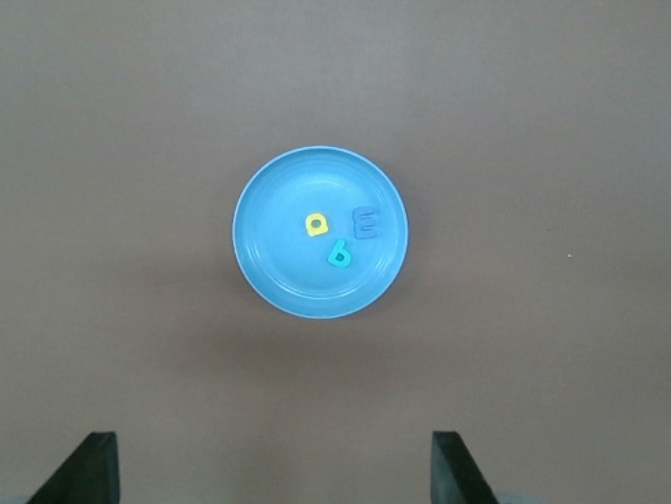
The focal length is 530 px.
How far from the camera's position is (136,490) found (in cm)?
68.7

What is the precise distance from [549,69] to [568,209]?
16.0 centimetres

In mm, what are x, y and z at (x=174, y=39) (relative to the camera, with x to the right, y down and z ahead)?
(-178, -236, 575)

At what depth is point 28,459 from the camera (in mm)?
673

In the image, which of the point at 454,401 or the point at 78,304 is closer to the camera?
the point at 78,304

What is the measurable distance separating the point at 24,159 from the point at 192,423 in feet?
1.243

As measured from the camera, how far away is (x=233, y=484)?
27.12 inches

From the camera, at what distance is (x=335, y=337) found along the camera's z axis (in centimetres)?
65.2

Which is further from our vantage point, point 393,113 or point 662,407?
point 662,407

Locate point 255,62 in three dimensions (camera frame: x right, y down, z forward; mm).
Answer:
(-89, -211, 584)

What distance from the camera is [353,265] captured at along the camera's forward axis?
0.623 meters

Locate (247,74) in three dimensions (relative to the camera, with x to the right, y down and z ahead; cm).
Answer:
(-9.8, -19.8, 58.6)

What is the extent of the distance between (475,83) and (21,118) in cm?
51.7

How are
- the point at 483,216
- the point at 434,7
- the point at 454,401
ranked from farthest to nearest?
the point at 454,401 > the point at 483,216 > the point at 434,7

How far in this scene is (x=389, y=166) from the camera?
0.612 m

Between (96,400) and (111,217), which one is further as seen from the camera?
(96,400)

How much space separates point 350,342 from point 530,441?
0.871ft

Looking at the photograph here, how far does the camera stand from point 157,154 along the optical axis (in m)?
0.600

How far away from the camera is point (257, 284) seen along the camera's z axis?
60.8 cm

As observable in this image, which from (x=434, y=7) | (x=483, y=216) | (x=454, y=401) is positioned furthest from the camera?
(x=454, y=401)

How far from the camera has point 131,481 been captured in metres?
0.684

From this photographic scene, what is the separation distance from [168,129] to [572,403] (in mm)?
594

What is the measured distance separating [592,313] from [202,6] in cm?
57.7
